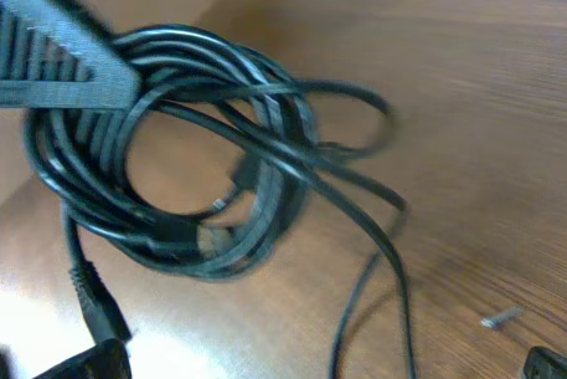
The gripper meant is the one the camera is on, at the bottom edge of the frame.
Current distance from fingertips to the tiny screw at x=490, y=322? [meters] It's 0.185 m.
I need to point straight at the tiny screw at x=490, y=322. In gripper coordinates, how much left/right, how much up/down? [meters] Move the gripper 0.099 m right and 0.088 m down.
